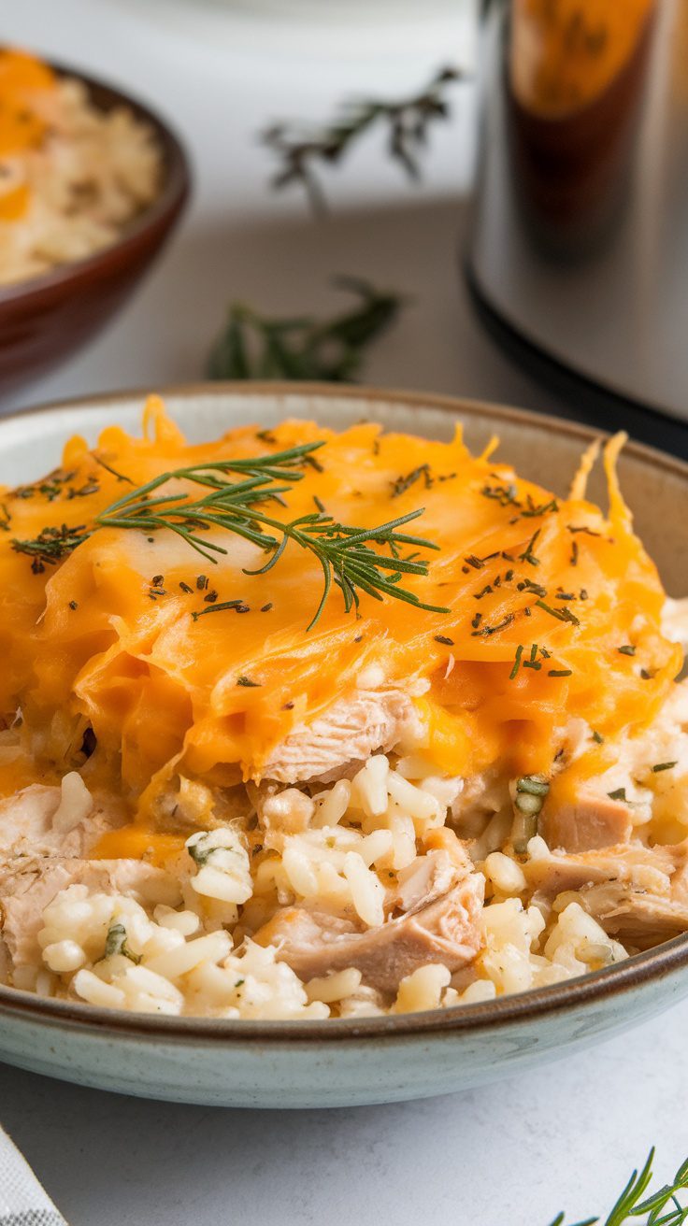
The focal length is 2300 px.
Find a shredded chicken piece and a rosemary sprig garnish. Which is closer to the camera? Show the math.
Shredded chicken piece: at (393, 939), depth ≈ 45.7 cm
Rosemary sprig garnish: at (254, 527), depth ≈ 50.5 cm
Depths: 45.7 < 50.5
Closer: shredded chicken piece
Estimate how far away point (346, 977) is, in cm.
45.7
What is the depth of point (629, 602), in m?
0.52
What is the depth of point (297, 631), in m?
0.48
